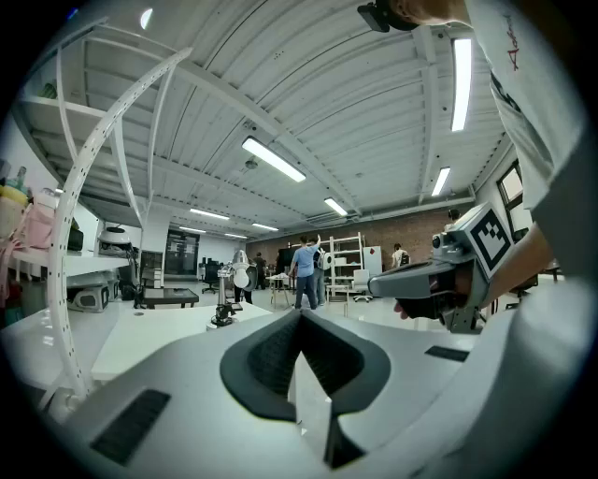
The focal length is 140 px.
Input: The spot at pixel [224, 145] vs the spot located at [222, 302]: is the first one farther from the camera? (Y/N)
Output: Y.
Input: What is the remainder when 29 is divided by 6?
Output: The remainder is five
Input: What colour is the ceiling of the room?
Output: The ceiling is white.
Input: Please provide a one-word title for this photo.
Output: Workshop
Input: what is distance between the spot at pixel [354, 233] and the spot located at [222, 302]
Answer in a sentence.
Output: The distance is about 16.0 ft.
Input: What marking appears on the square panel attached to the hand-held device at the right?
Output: A black-and-white square-grid marker
